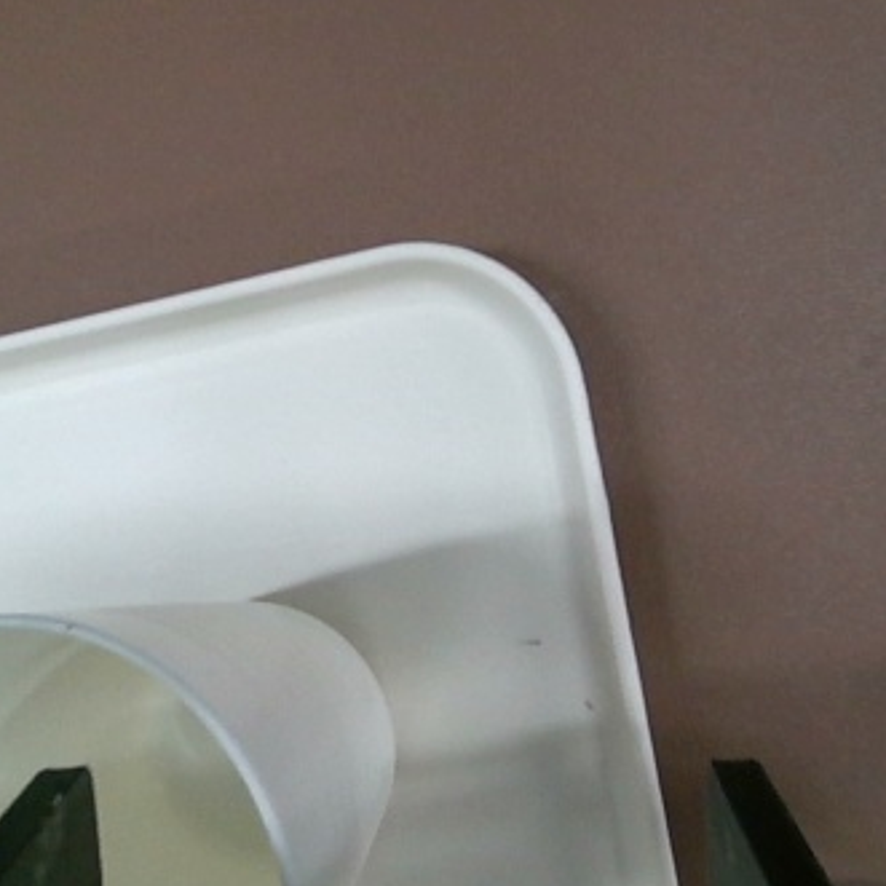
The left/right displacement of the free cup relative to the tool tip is 0.021 m left.
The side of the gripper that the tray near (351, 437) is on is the left.
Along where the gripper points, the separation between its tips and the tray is 0.053 m.
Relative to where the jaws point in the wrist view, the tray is 0.047 m up.
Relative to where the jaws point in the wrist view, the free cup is 0.021 m up.
